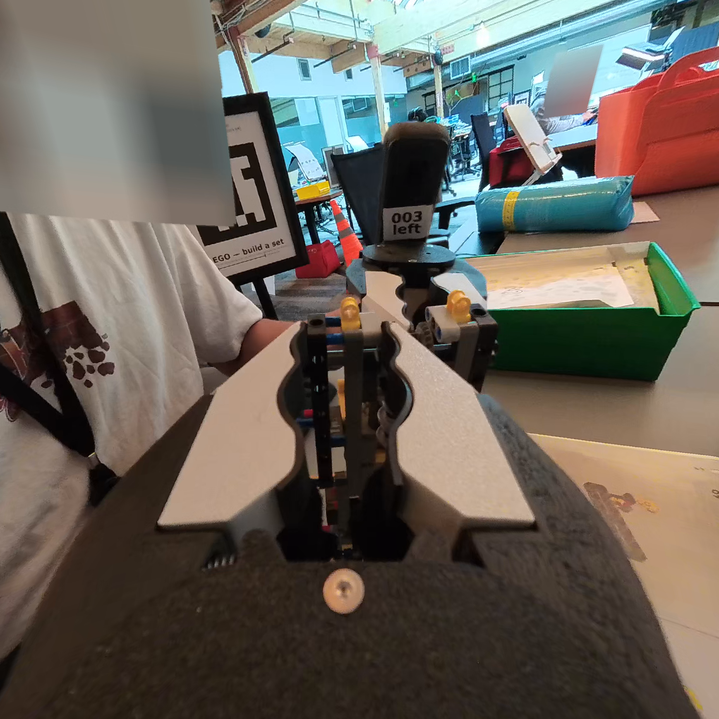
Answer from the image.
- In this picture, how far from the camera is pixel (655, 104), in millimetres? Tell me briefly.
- In camera coordinates, pixel (655, 104) has a depth of 894 mm.
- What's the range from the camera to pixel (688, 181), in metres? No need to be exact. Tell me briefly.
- Measured from the camera, pixel (688, 181) is 0.97 m away.
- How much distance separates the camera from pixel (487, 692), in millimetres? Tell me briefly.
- In camera coordinates, pixel (487, 692) has a depth of 41 mm.
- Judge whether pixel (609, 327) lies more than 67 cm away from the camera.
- no
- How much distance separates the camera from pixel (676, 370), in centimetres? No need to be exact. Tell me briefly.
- From the lens, pixel (676, 370) is about 41 cm away.
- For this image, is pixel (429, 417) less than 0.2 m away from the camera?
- yes
